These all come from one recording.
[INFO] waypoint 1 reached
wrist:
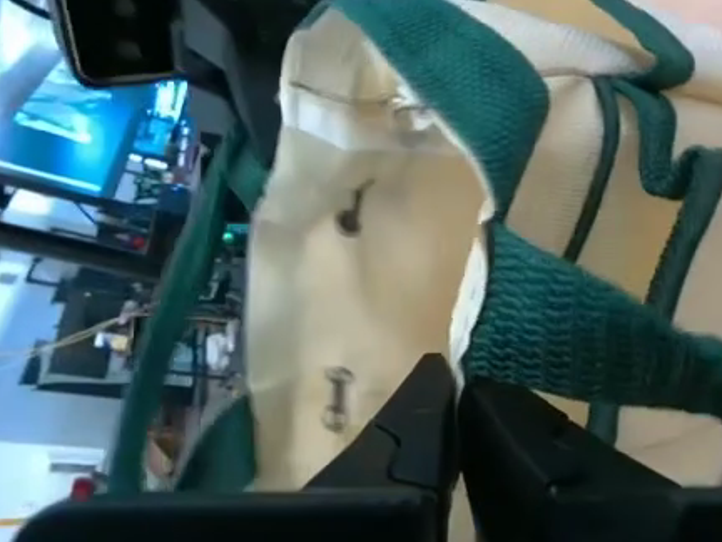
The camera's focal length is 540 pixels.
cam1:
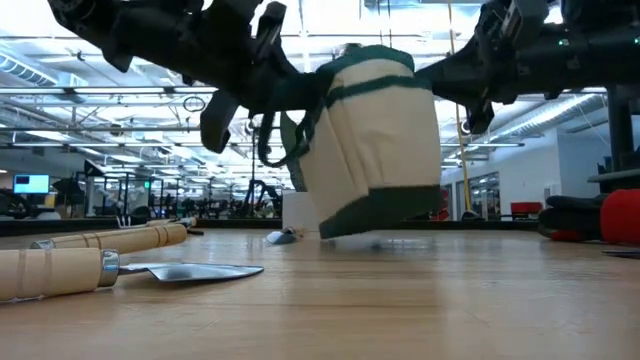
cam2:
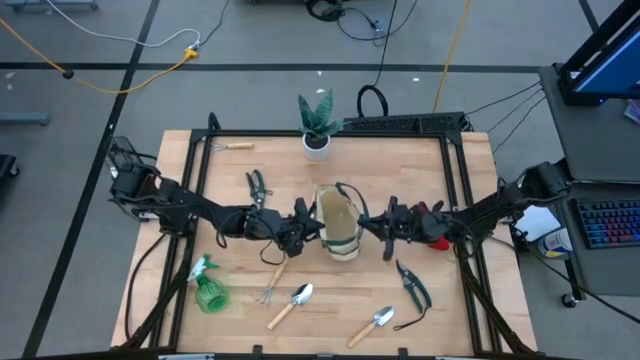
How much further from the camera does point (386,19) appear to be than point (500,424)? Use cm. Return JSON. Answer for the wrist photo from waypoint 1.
{"answer_cm": 4.5}
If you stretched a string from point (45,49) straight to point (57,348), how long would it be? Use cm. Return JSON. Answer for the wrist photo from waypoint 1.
{"answer_cm": 416.1}
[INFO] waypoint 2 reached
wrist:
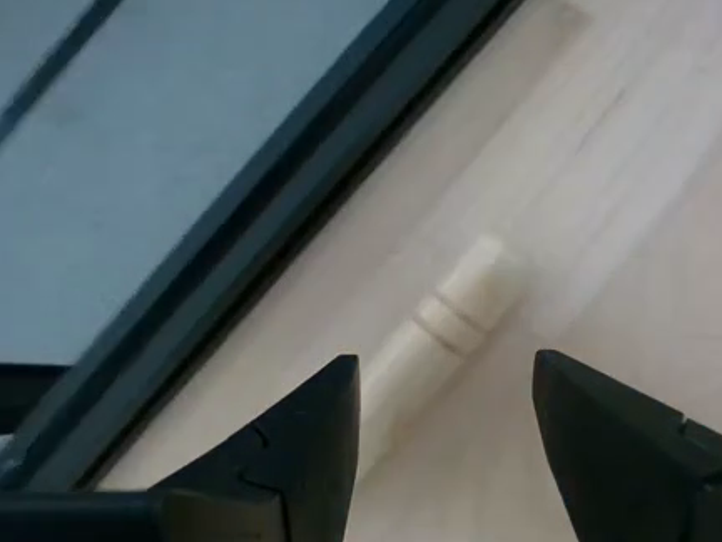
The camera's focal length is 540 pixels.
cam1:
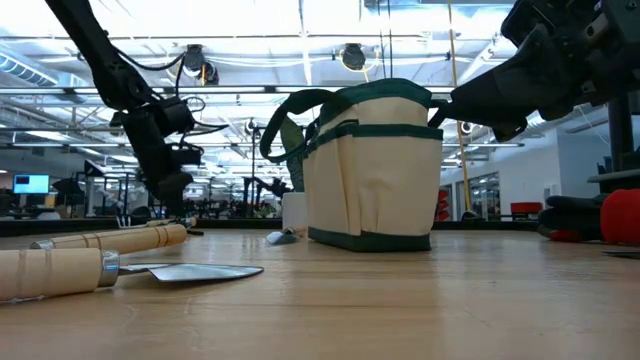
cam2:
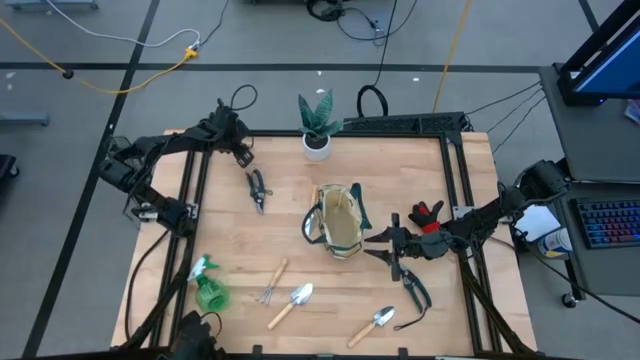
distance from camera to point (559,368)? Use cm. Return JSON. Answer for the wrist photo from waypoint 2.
{"answer_cm": 9.3}
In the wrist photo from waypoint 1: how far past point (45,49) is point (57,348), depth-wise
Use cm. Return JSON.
{"answer_cm": 354.3}
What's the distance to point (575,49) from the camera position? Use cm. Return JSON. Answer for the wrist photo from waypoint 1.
{"answer_cm": 13.8}
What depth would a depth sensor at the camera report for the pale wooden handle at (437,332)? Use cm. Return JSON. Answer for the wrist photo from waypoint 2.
{"answer_cm": 13.3}
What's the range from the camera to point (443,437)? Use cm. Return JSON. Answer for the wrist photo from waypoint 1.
{"answer_cm": 7.1}
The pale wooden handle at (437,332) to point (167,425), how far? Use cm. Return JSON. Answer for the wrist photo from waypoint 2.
{"answer_cm": 8.0}
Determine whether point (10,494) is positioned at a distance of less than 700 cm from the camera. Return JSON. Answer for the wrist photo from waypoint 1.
{"answer": true}
